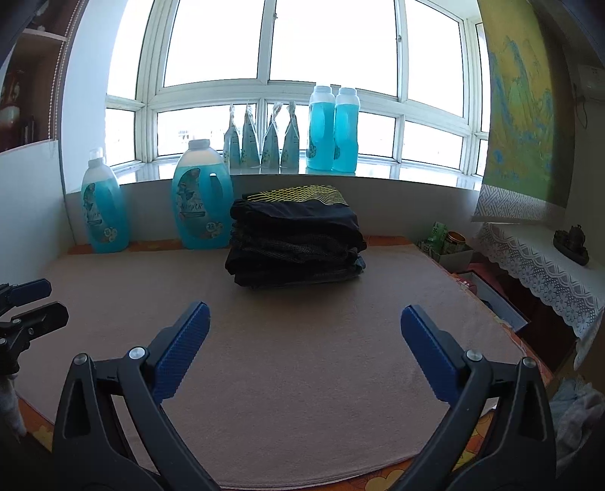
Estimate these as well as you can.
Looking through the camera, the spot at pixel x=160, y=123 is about 110.5cm away.
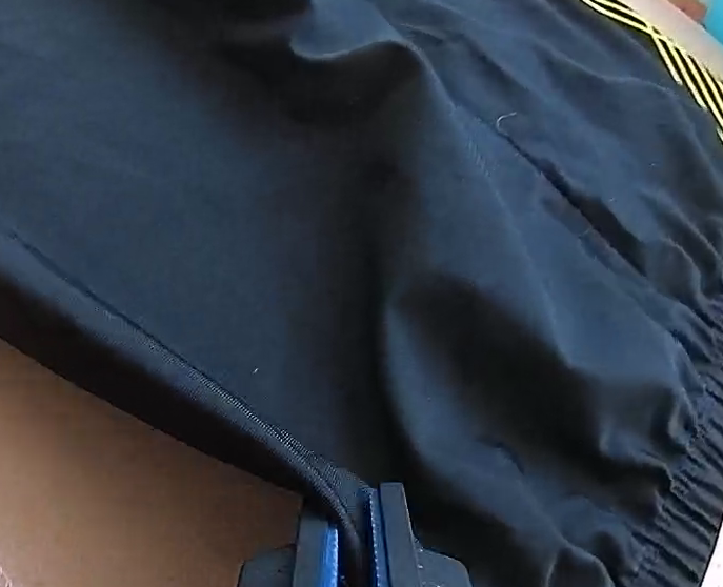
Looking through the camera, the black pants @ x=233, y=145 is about 19.6cm away.
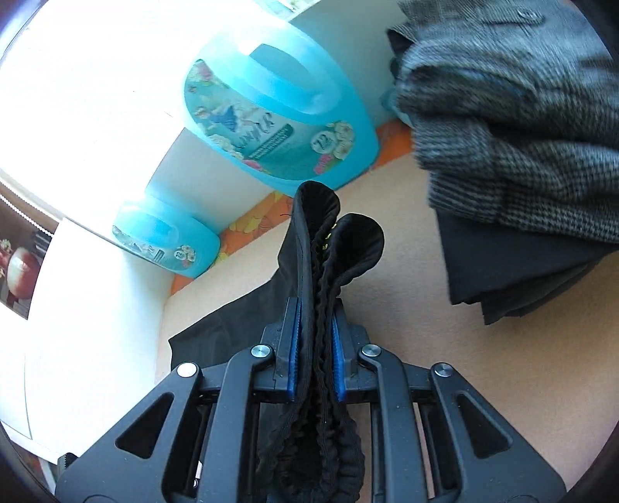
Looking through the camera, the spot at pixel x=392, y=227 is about 20.4cm away.
